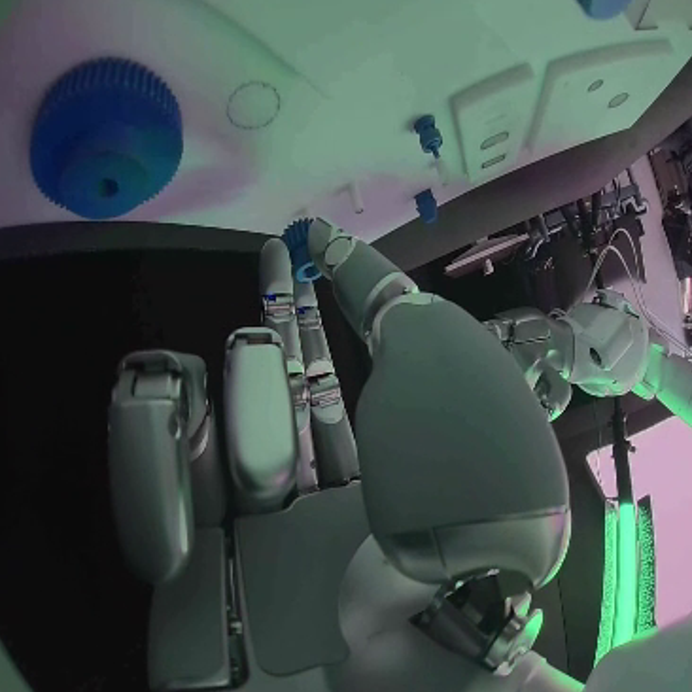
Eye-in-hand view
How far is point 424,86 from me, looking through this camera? ~0.099 meters.
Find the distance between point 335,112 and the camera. ~0.105 meters.
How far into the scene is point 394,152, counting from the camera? ~0.153 meters.
